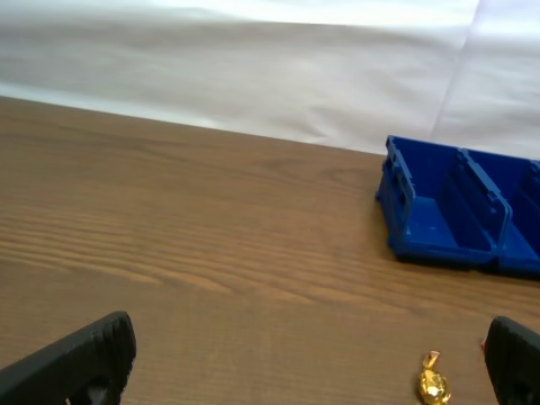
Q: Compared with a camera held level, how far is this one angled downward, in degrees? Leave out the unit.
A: 33
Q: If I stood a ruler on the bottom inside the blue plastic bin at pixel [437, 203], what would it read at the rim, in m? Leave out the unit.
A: 0.079
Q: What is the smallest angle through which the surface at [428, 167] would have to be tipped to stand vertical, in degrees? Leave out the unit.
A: 2
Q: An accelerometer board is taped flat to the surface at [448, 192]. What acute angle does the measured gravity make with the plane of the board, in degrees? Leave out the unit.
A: 2
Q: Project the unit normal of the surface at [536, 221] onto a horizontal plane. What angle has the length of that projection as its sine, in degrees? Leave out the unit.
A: 89
